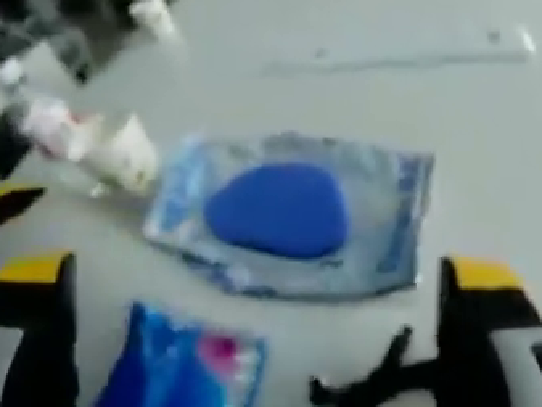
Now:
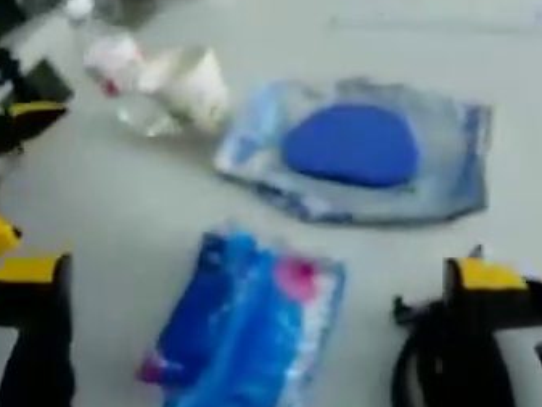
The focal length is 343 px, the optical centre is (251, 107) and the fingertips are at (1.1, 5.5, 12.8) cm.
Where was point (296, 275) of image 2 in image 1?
[218, 352]
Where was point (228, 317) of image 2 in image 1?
[149, 392]
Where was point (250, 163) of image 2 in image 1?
[176, 230]
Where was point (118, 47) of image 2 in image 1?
[51, 109]
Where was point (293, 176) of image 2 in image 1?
[219, 244]
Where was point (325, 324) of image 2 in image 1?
[246, 401]
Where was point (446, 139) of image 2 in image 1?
[379, 200]
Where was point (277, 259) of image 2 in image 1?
[198, 336]
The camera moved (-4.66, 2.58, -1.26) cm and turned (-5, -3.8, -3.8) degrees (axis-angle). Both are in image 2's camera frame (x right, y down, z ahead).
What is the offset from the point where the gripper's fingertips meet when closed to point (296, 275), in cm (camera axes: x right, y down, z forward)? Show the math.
Same point in image 1: (218, 352)
Lens distortion: too large to triangulate
Depth by eye ≈ 19.0 cm
Right of the camera ≈ 2.8 cm
Down from the camera ≈ 10.3 cm
Offset = (right, down, depth) - fingertips = (2.8, 10.3, 19.0) - (1.1, 5.5, 12.8) = (1.7, 4.8, 6.2) cm
Between the fingers? no
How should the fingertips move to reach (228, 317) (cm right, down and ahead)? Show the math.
Same point in image 1: (149, 392)
Lens distortion: too large to triangulate
Depth by eye ≈ 16.5 cm
Right of the camera ≈ -1.3 cm
Down from the camera ≈ 11.7 cm
Offset = (right, down, depth) - fingertips = (-1.3, 11.7, 16.5) - (1.1, 5.5, 12.8) = (-2.4, 6.2, 3.7) cm
Between the fingers? no
